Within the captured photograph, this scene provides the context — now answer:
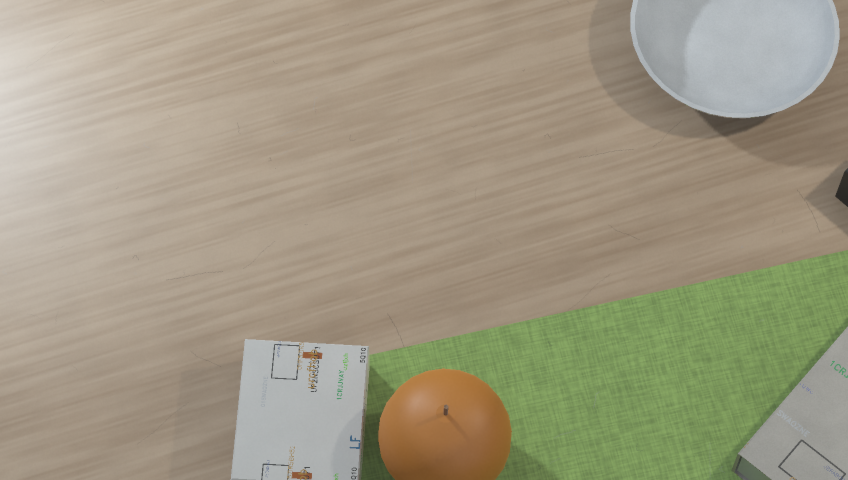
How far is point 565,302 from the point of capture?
53.46 inches

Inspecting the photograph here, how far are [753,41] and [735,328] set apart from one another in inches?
7.78

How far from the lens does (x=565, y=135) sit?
1.407 metres

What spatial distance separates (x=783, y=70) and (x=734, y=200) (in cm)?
9.5

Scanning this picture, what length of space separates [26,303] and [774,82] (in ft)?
1.577

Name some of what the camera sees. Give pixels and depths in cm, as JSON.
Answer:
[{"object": "bowl", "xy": [736, 51], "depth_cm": 142.9}]

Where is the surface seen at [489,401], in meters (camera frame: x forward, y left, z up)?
(1.263, -0.036, -0.090)

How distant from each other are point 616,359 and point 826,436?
132 millimetres

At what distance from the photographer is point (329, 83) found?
1.422 meters

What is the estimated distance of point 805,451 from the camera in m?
1.284

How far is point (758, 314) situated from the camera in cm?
135.3

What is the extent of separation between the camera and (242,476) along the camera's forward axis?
4.188 feet

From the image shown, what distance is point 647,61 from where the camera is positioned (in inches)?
55.24

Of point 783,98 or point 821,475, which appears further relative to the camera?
point 783,98

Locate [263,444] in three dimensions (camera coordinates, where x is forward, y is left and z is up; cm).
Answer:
(128.5, 9.1, -11.6)

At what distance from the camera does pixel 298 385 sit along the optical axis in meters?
1.300

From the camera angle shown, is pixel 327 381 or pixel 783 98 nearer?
pixel 327 381
